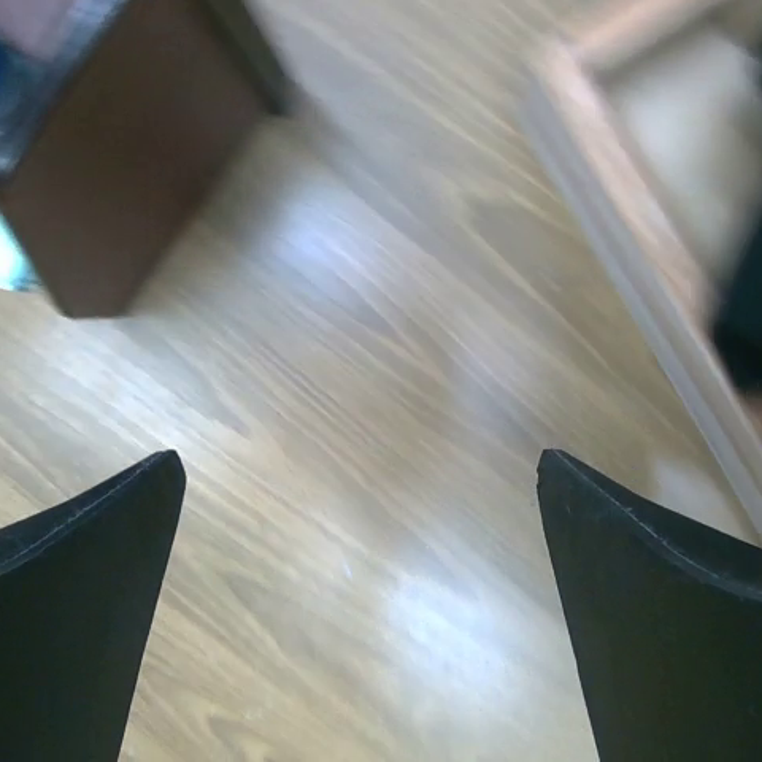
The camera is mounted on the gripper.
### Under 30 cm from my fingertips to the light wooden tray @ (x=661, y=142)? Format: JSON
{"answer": true}

